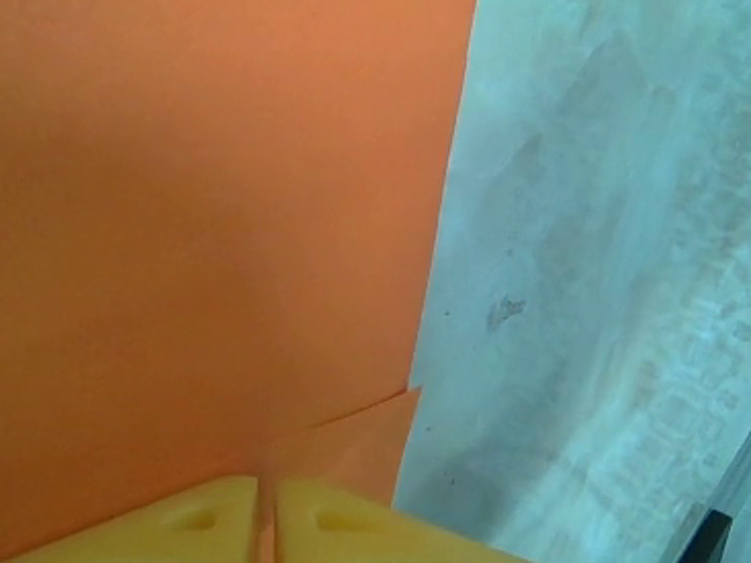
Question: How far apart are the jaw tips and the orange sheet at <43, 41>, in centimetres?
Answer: 6.1 centimetres

